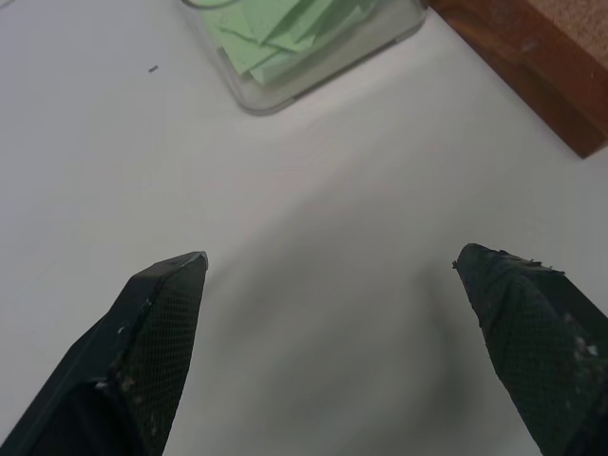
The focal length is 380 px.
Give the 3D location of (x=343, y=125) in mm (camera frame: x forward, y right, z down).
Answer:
(155, 17, -43)

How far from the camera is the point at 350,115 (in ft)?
0.51

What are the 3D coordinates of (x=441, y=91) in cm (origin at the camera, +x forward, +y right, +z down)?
(15.2, 5.6, -5.6)

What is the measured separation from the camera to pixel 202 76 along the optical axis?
17.6cm

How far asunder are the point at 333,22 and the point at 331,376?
142mm

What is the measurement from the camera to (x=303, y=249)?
13.7 centimetres

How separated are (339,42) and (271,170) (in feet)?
0.22

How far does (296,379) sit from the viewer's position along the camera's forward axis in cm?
11.3

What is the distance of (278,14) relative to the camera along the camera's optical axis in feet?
0.48

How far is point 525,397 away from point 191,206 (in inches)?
5.02

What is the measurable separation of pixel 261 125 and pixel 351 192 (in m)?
0.05

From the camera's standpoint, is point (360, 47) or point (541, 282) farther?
point (360, 47)

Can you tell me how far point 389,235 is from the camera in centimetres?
13.2

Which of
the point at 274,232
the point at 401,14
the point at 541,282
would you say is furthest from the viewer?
the point at 401,14

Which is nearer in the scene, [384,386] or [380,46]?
[384,386]

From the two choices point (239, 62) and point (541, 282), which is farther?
point (239, 62)

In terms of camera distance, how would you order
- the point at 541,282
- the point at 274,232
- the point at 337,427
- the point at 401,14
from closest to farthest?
the point at 541,282 → the point at 337,427 → the point at 274,232 → the point at 401,14

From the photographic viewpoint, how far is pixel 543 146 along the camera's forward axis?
13.6 cm

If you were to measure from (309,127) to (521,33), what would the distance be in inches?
3.38

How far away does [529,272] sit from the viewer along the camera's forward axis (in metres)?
0.07

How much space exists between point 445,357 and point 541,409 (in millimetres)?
39

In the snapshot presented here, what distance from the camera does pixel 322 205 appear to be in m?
0.14

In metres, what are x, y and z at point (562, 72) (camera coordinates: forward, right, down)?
(0.128, 0.090, -0.055)
